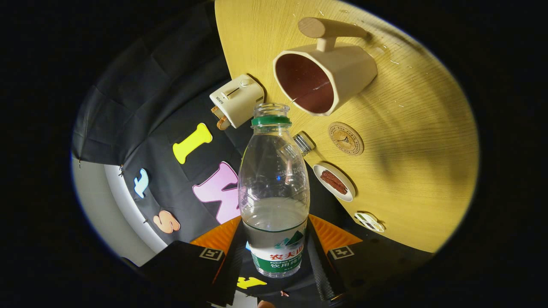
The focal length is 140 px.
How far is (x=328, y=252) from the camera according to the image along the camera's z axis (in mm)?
68

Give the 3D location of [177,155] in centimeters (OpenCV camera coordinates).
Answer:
(-60.6, -2.5, 67.7)

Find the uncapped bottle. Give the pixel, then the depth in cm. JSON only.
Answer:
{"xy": [274, 183], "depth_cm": 9.6}

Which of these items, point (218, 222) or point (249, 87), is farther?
point (218, 222)

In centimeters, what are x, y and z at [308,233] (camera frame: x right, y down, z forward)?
(2.6, 7.4, 10.5)

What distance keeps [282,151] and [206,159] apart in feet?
2.28

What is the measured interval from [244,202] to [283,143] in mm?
59

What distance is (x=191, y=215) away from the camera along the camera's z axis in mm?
631

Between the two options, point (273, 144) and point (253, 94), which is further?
point (253, 94)

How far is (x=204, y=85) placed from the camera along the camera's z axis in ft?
2.37

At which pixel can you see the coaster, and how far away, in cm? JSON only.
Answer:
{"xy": [346, 139], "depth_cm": 28.1}

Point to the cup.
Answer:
[327,79]

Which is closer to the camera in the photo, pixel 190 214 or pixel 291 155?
pixel 291 155

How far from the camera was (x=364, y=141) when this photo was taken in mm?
237

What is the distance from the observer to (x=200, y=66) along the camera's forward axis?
0.58m

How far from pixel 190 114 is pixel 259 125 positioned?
34.41 inches

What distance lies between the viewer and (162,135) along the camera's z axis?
2.276 feet

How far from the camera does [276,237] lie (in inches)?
3.68

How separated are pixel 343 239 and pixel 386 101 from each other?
0.641 ft

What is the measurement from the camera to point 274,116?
9.9cm
